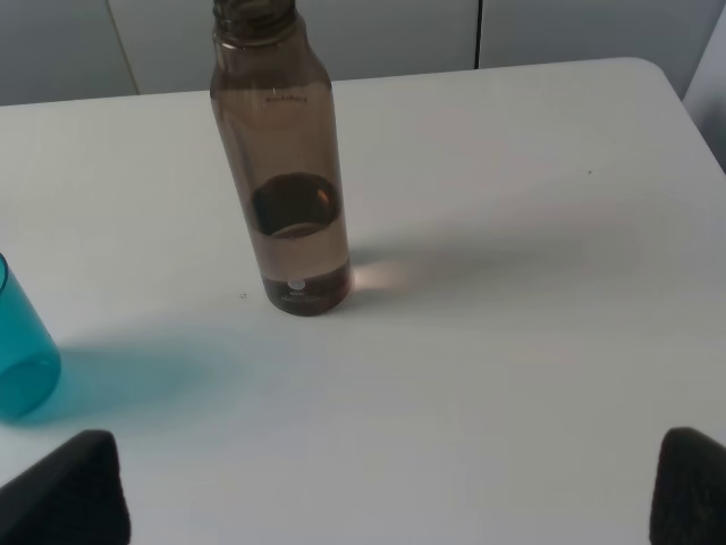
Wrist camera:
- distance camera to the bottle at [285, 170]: 32.3 cm.
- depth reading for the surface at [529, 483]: 32.8 cm.
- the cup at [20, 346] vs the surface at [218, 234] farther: The surface at [218, 234].
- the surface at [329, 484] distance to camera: 33.6 cm.
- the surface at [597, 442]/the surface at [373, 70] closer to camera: The surface at [597, 442].
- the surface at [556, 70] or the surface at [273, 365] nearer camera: The surface at [273, 365].
